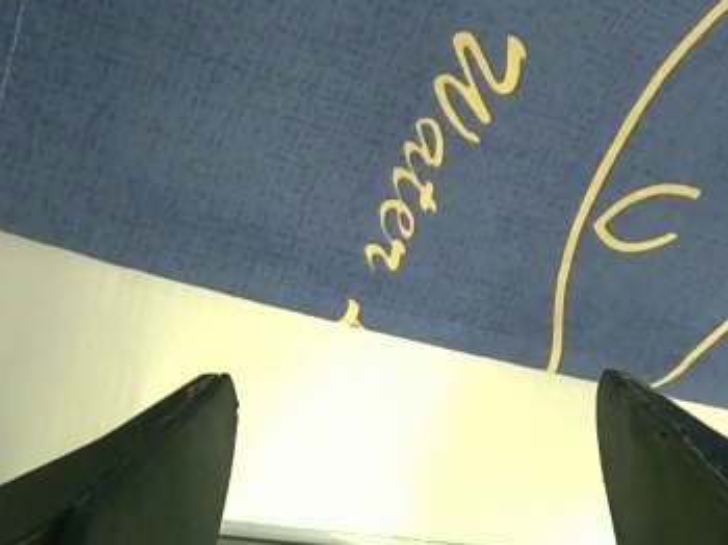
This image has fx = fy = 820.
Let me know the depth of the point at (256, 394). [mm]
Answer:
297 millimetres
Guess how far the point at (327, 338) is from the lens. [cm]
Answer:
29.1 centimetres
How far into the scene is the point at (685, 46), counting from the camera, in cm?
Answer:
26.2 centimetres
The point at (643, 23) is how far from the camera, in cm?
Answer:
25.6 centimetres
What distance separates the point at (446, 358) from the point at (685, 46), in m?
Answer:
0.137 metres
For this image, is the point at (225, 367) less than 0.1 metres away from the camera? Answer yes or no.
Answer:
no
